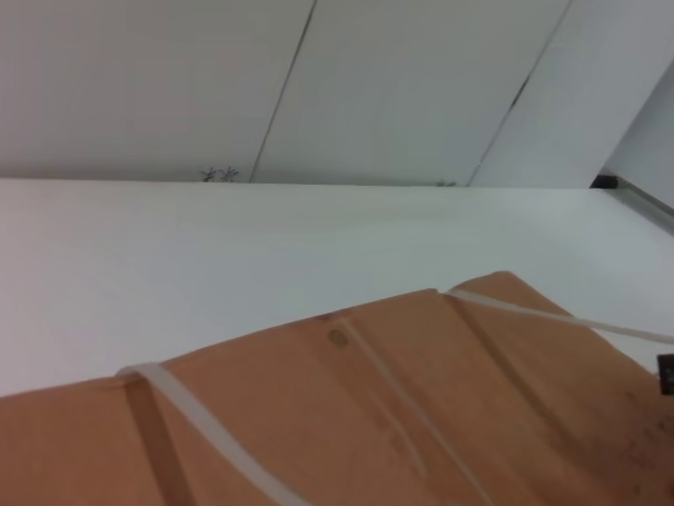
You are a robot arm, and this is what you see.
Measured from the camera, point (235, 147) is 0.762 m away.
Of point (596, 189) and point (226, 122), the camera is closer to point (226, 122).
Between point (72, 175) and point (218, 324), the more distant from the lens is point (72, 175).
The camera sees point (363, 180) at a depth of 0.916 m.
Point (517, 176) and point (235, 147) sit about 0.538 m from each other.
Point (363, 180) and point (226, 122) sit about 0.242 m from each other.
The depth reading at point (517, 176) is 1.112 m.
